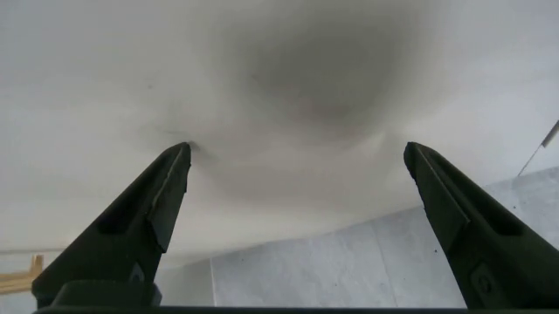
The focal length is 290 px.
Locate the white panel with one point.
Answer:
[289,78]

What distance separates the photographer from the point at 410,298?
1.956ft

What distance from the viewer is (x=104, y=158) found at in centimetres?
14.7

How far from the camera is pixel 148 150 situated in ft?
0.477

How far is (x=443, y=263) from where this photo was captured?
0.577 meters
